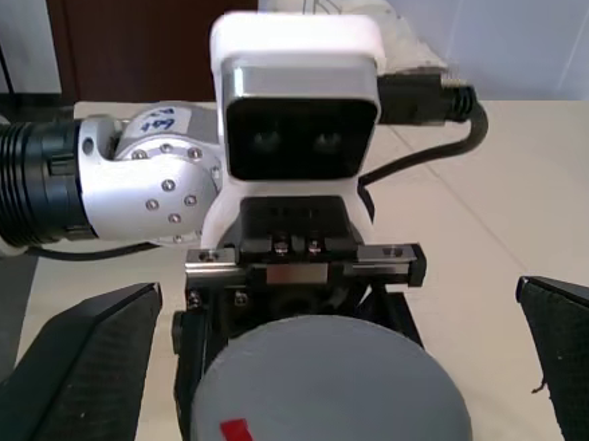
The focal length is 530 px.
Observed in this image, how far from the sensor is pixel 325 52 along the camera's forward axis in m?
0.134

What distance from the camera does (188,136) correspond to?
232mm

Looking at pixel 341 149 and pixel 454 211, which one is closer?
pixel 341 149

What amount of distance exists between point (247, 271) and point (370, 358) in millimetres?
61

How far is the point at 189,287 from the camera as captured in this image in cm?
15.0

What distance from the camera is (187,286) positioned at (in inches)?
5.87

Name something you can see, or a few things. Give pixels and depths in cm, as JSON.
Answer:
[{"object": "grey ribbed lid", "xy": [330, 425], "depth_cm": 7.9}]

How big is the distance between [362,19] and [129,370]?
0.354 feet

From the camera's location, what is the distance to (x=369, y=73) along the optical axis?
0.135 meters

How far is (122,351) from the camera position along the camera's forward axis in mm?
80

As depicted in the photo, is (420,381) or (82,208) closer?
(420,381)

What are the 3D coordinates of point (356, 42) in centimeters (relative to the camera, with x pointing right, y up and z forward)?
(1.6, 4.6, 13.9)

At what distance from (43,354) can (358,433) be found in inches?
1.82

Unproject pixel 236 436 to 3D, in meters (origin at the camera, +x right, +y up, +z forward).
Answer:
(-0.009, -0.032, 0.077)

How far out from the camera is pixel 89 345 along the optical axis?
0.233 ft

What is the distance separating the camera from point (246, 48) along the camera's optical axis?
131 millimetres

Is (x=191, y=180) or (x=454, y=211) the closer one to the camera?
(x=191, y=180)
